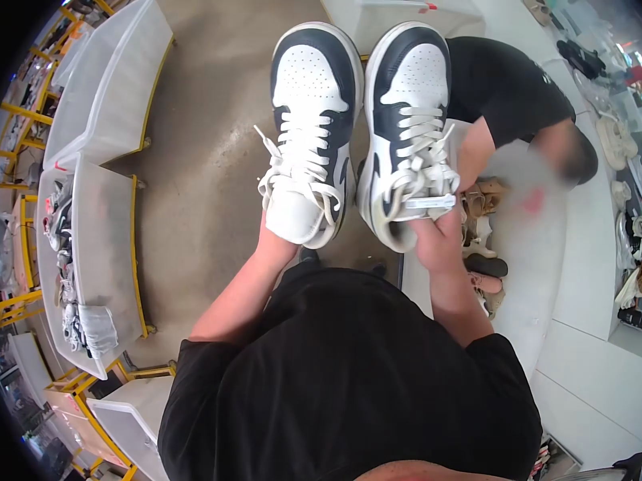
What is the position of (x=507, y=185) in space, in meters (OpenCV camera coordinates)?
(1.054, -0.335, 1.087)

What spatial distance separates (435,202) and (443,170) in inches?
1.39

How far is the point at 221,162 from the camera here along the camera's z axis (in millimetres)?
1562

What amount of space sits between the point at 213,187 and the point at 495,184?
72.82 inches

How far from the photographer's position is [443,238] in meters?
0.27

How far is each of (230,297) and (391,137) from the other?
0.33 metres

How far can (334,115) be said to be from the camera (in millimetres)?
203

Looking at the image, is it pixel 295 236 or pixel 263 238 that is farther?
pixel 263 238

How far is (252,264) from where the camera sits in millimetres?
352

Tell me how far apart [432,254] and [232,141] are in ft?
5.40

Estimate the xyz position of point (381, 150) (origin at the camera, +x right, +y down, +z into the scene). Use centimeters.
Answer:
(5.9, -9.1, 23.0)

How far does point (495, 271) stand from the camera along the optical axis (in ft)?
4.03

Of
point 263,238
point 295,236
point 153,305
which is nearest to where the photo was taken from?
point 295,236

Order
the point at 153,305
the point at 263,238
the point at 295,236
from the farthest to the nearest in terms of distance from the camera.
the point at 153,305 → the point at 263,238 → the point at 295,236

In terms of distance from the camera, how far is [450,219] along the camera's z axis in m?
0.27

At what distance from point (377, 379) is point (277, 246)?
0.21 m

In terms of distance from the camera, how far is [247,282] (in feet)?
1.16

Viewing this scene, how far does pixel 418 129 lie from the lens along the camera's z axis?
20.0 centimetres

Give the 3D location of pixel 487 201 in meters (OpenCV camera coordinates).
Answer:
(1.005, -0.251, 1.240)

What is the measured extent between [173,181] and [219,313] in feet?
5.69

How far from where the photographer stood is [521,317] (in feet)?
3.46

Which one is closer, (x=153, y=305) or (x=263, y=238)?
(x=263, y=238)
